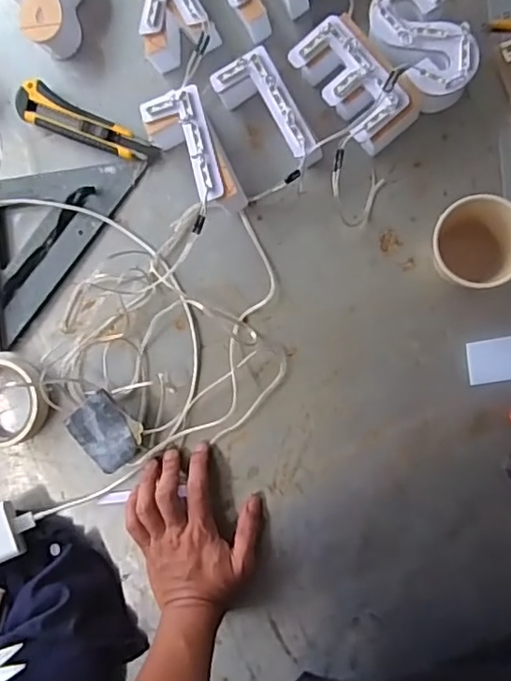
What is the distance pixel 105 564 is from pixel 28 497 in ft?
0.360

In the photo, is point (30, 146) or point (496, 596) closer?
point (496, 596)

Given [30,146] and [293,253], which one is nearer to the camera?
[293,253]

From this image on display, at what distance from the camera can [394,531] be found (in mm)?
575

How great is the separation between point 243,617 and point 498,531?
257 mm

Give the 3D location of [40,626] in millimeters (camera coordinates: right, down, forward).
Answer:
(-203, 270, 582)

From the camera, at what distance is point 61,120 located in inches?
24.41

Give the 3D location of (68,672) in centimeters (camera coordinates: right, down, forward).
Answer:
(-17.6, 31.3, 58.2)

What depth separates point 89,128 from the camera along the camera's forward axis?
0.609 meters

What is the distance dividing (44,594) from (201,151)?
44.6 centimetres

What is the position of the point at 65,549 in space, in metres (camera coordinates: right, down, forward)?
(-0.189, 0.209, 0.613)

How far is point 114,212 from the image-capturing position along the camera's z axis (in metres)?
0.629

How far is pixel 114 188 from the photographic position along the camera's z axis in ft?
2.041

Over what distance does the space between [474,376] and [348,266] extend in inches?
6.14

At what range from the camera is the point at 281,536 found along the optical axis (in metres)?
0.595

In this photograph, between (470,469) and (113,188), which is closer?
(470,469)

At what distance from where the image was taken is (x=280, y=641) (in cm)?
59.3

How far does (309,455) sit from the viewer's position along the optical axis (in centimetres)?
59.0

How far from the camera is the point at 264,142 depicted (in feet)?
1.948

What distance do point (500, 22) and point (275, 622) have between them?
61.0 centimetres

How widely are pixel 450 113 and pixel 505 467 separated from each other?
1.094ft
